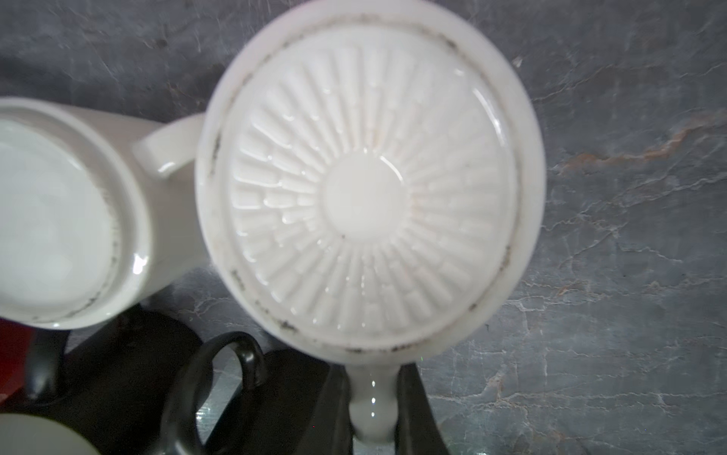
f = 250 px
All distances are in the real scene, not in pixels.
> Now find how far the spot at pixel (71, 372) is from the spot at pixel (231, 130).
17 cm
> What distance separates the spot at pixel (414, 226) from the camera?
8 cm
> How far away does the spot at pixel (172, 88) sit from the point where this was shot?
16 cm
> Tell which is farther away: the spot at pixel (231, 130) or the spot at pixel (71, 372).
the spot at pixel (71, 372)
> From where this photo was taken, how far away is the spot at pixel (91, 43)?
15 cm
> how far behind the spot at pixel (512, 266), depth-wise, is the spot at pixel (657, 327)?
13 cm
> Quick check: how far is the spot at pixel (91, 43) from the spot at pixel (657, 327)?
42 cm
